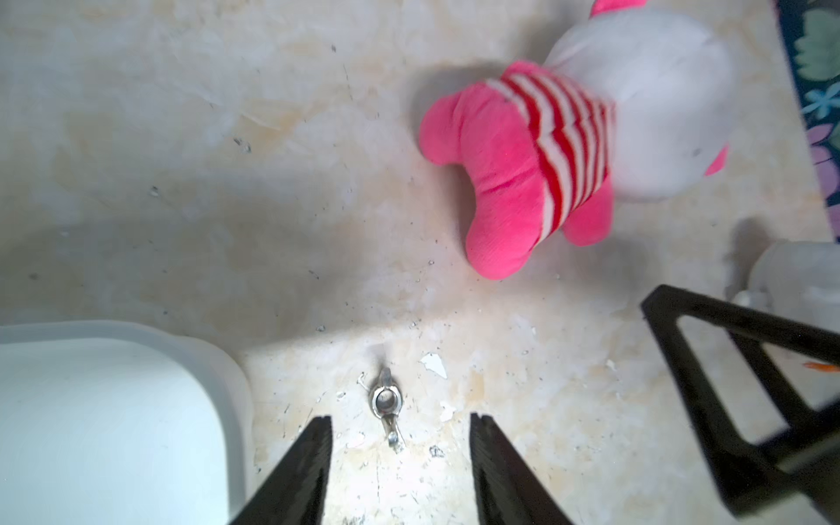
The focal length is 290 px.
So is the plain white plastic storage box at 127,409 left of the fingers, or right of them? Reply in plain English.
Answer: Should be left.
how far forward must the claw go to be level with the plain white plastic storage box at 127,409
In centimetres, please. Reply in plain English.
Answer: 3.8 centimeters ahead.
